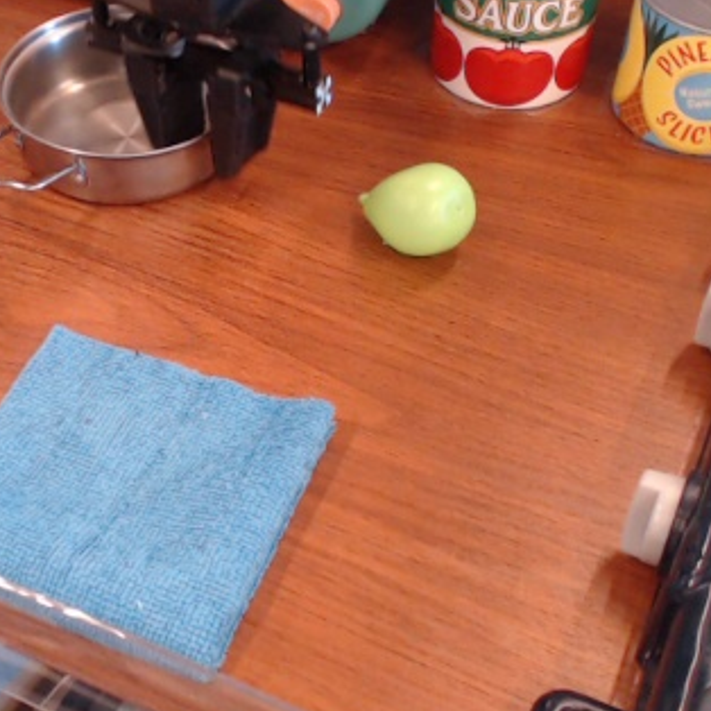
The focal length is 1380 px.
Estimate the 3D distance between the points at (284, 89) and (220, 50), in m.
0.030
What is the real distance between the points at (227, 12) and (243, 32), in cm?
1.2
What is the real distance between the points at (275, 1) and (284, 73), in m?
0.026
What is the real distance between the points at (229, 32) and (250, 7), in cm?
1.5
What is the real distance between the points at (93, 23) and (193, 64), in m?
0.045
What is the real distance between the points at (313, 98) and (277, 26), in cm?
2.8
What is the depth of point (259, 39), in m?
0.469
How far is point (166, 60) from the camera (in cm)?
50.6
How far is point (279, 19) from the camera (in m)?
0.474
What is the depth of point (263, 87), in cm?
48.7
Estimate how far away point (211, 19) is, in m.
0.473
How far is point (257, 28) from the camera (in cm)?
47.1
